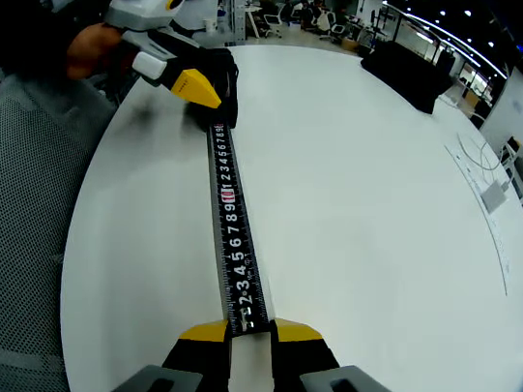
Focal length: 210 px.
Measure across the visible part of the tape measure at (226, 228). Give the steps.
True size ≈ 2.5 cm
Edges: (214, 231), (248, 225)
Size in the image = √((248 − 214)² + (231 − 225)²) = 35 px
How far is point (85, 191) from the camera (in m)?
0.183
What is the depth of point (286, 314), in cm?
12.6
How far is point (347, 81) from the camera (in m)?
0.294
